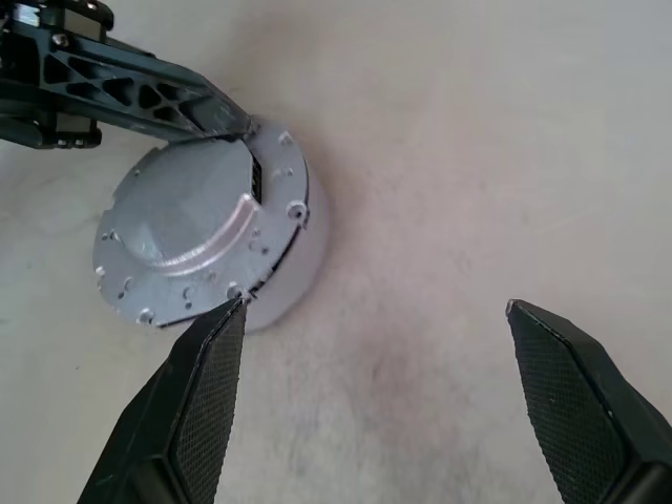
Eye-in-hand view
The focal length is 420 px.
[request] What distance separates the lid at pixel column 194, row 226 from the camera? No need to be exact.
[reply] Around 15 centimetres.
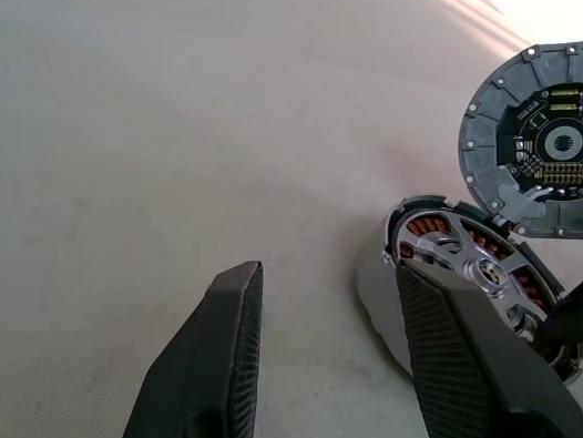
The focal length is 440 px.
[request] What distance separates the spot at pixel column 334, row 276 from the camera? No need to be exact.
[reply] Around 19 centimetres.
